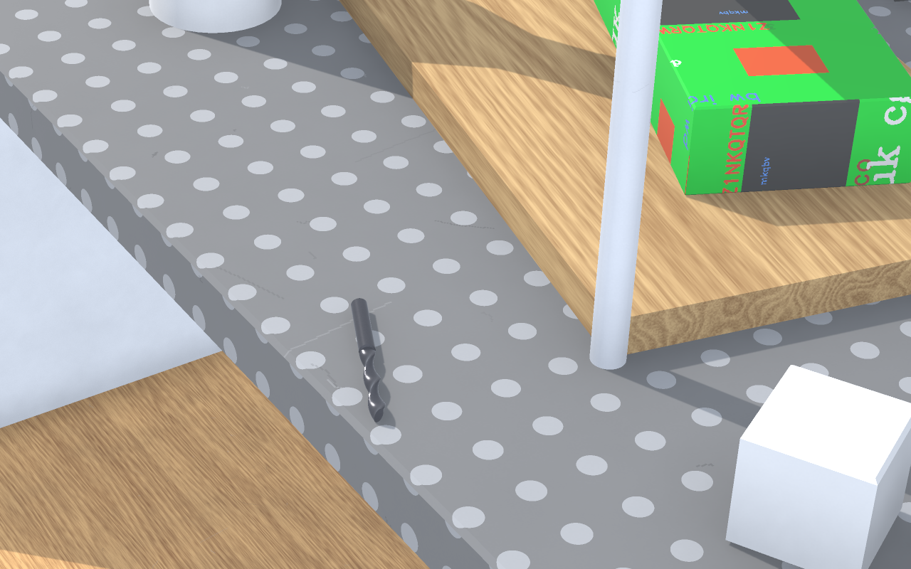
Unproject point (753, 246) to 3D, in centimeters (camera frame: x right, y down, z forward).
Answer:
(10.9, -1.4, 73.6)

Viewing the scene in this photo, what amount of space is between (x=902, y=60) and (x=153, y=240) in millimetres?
348

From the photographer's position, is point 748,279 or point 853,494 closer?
point 853,494

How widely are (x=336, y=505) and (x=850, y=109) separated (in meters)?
0.985

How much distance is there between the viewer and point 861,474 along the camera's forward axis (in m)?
0.588

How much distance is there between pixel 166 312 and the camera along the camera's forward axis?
5.861 feet

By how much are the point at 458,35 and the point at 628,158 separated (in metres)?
0.233

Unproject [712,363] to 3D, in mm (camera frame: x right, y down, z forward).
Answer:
(90, 27, 703)

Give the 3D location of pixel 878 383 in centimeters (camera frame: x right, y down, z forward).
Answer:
(14.6, 3.4, 69.6)

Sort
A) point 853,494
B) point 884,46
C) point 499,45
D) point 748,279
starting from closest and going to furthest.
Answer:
1. point 853,494
2. point 748,279
3. point 884,46
4. point 499,45

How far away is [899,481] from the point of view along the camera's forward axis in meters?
0.619

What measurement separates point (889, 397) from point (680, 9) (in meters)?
0.242

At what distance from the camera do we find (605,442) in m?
0.664

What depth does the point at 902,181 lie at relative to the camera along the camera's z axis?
774mm

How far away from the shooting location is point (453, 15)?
2.894ft

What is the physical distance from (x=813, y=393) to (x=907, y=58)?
1.057 feet

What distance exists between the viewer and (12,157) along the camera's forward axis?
5.294 ft

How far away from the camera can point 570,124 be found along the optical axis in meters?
0.806

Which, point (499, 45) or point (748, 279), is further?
point (499, 45)

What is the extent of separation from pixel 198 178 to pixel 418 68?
10.9 cm

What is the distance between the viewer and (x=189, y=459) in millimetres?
1717

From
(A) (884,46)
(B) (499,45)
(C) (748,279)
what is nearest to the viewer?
(C) (748,279)

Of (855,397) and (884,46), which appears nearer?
(855,397)
